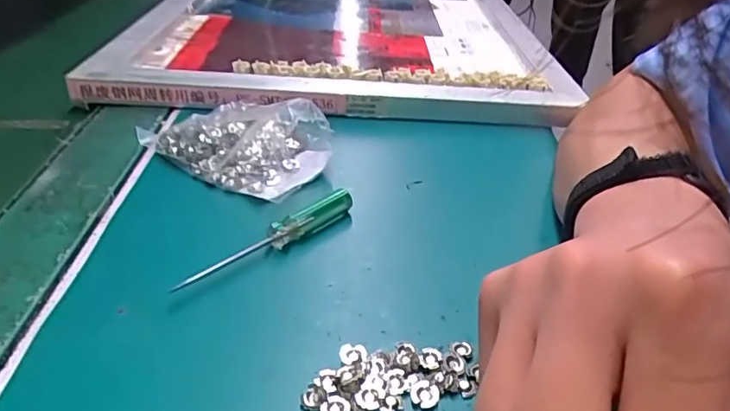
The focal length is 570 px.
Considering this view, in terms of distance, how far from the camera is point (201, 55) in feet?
1.75

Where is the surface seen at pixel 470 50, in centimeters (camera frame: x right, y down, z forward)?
(11.5, -16.7, 61.2)

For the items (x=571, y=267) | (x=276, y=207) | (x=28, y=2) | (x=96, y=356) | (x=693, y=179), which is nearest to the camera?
(x=571, y=267)

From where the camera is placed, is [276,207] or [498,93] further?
[498,93]

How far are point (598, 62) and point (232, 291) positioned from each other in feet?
4.04

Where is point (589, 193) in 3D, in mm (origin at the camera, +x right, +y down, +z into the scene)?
(98, -5, 240)

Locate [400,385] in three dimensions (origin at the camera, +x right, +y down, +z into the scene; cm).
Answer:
(1.5, 7.4, 23.0)

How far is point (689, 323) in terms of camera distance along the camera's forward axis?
0.12 meters

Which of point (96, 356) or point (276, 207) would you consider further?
point (276, 207)

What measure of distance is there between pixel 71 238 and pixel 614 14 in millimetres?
1248

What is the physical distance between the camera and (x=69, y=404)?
0.23 metres

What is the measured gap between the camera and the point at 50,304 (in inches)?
10.63

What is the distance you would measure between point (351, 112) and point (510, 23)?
0.33m

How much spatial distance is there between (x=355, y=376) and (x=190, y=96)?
0.29 metres

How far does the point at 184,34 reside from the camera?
1.910 feet

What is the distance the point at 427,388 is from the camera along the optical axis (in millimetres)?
227

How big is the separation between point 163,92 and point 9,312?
226 mm

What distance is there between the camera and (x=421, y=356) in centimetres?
24.3

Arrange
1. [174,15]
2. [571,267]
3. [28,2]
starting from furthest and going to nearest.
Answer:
1. [28,2]
2. [174,15]
3. [571,267]

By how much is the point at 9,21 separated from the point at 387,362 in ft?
3.56

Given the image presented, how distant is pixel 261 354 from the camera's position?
250 millimetres

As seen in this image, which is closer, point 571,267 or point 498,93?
point 571,267

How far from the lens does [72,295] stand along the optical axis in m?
0.28
